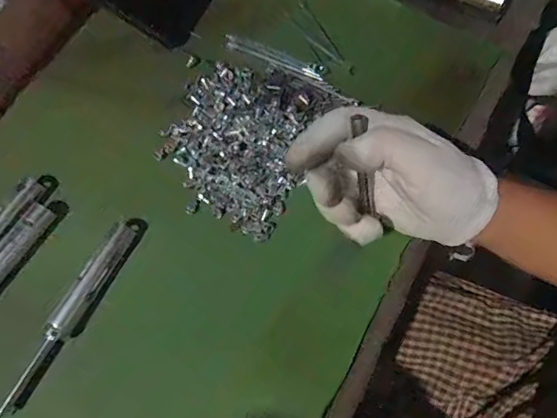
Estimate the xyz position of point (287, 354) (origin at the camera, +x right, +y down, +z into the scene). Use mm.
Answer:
(10, 139, 420)

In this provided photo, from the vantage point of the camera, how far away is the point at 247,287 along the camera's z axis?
1.435 ft

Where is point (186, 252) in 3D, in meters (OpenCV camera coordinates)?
(-0.085, 0.043, 0.435)

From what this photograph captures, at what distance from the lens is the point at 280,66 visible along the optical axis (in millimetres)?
388

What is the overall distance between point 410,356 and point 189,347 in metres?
0.202

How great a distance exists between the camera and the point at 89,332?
1.264 ft

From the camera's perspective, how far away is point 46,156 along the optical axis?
1.332ft

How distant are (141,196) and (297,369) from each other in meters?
0.216

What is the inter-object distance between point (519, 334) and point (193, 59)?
385mm

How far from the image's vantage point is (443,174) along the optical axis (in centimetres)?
25.3

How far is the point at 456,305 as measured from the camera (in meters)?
0.407

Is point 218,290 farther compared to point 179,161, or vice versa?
point 218,290

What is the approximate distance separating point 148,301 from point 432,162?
11.12 inches

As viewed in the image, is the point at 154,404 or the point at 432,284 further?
the point at 432,284

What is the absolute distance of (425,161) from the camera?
0.826 feet

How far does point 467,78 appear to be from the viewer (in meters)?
0.390

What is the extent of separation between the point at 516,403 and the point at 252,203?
27.7 cm

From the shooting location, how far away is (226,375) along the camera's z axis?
0.401 m

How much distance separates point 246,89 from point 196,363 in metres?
0.241

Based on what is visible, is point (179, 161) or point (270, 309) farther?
point (270, 309)

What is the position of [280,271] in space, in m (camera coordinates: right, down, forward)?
(0.004, 0.063, 0.442)
